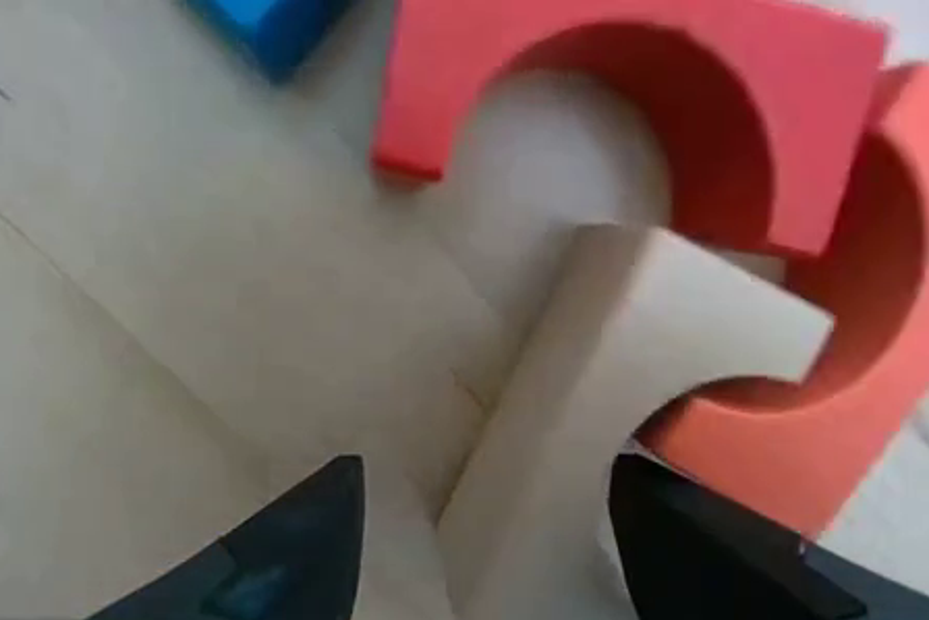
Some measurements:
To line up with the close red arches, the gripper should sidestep right.
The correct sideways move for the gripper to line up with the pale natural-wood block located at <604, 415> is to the right.
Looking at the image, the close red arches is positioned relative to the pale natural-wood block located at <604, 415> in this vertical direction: up.
